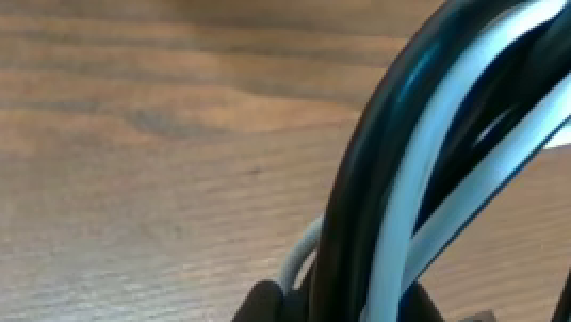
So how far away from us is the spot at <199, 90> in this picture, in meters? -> Around 0.281 m.
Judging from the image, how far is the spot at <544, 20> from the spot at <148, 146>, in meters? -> That's roughly 0.207 m.
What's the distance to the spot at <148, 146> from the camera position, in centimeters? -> It's roughly 27.6 cm from the lens.
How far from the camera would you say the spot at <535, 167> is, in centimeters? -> The camera is 32.5 cm from the spot at <535, 167>.
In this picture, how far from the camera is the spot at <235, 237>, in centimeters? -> Approximately 28.5 cm.
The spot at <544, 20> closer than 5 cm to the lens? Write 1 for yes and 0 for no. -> 0
